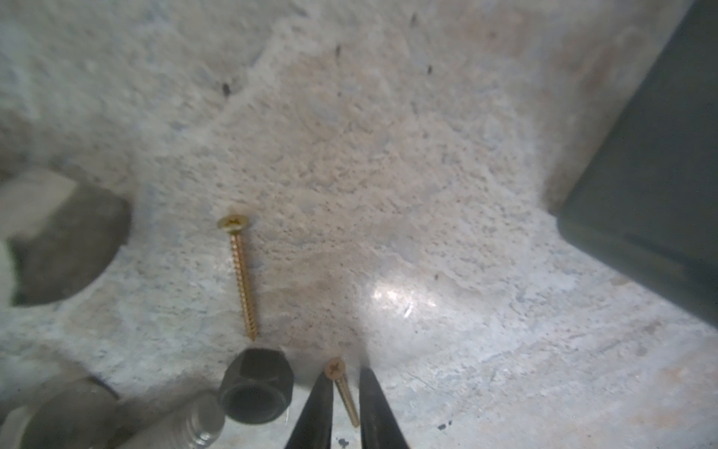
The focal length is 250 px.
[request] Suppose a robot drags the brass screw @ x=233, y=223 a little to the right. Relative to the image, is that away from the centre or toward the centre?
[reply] toward the centre
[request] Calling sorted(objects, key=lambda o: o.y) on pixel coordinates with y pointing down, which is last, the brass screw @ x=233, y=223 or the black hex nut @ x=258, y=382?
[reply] the black hex nut
